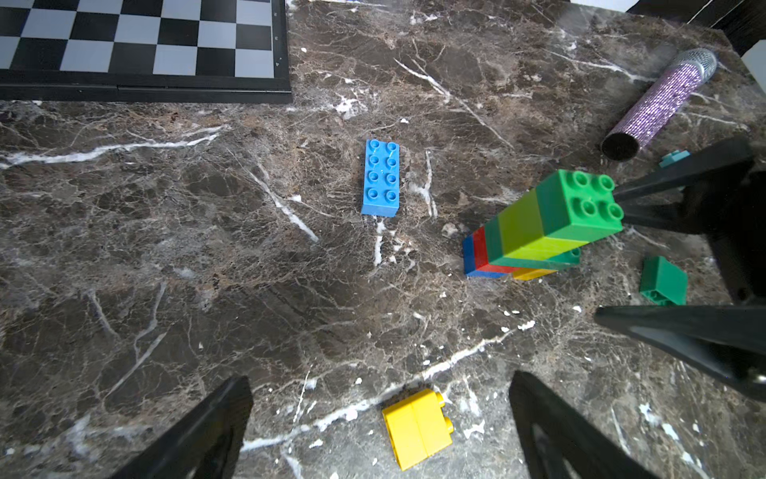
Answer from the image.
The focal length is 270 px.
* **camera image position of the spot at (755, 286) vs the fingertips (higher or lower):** higher
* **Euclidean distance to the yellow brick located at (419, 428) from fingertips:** 4.6 inches
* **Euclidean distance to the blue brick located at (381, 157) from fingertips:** 7.5 inches
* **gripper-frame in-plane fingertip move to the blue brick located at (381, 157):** right by 0.2 inches, up by 1.4 inches
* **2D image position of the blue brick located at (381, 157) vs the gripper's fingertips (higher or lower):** higher
